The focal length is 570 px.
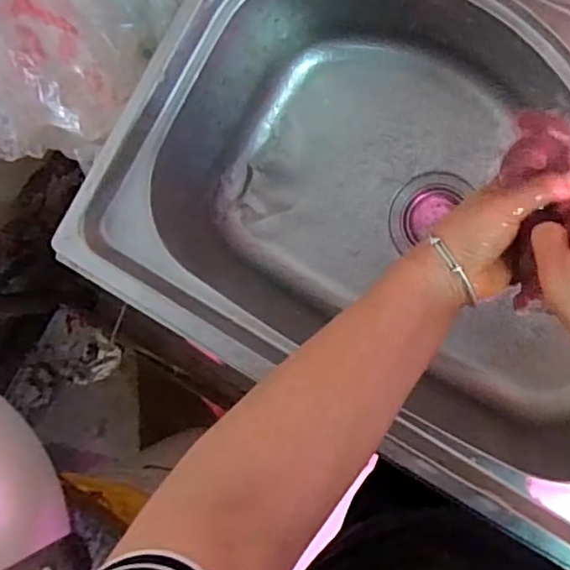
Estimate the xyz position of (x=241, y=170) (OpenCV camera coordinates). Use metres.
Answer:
(-0.046, -0.134, 0.665)

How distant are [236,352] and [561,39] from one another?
0.389 m

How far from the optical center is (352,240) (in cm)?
66.0

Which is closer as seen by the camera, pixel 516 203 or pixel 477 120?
pixel 516 203

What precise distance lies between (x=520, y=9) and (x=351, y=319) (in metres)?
0.308

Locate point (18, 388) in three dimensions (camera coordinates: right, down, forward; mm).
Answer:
(-542, 207, 1351)

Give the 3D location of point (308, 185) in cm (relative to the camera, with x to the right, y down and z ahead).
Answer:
(3.1, -11.9, 66.7)

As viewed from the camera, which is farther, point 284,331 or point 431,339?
point 284,331

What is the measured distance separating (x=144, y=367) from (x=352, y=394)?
98.3 cm

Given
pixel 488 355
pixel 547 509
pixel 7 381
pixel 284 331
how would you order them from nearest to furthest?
pixel 547 509, pixel 284 331, pixel 488 355, pixel 7 381

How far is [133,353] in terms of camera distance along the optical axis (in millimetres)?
1273

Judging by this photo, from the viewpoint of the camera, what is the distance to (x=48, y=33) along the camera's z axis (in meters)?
0.539

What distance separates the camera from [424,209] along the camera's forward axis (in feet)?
2.087

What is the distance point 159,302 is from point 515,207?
32.7 cm

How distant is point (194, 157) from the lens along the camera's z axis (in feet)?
1.977

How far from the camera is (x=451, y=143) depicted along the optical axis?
0.612 m

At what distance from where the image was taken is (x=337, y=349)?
14.51 inches

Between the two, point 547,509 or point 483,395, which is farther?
point 483,395

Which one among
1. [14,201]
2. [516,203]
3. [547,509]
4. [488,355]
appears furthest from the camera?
[14,201]

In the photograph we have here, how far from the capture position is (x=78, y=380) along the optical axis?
1280mm

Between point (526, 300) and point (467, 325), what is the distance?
0.748 feet

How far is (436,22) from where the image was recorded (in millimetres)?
577

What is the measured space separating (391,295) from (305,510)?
13.9cm
